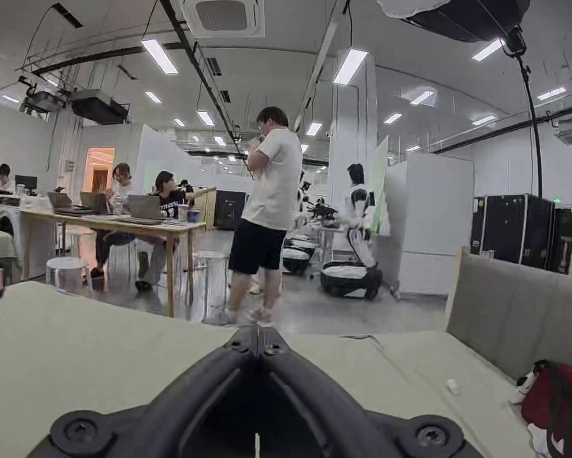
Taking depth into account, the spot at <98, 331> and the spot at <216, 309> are 5.1 feet apart.
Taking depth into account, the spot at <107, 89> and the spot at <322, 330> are 26.2 feet apart.
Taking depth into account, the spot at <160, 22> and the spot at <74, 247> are 14.6 feet apart.
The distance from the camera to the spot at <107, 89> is 17.5 feet.
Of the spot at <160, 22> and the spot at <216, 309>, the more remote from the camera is the spot at <160, 22>.
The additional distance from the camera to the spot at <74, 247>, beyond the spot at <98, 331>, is 5.9 feet.
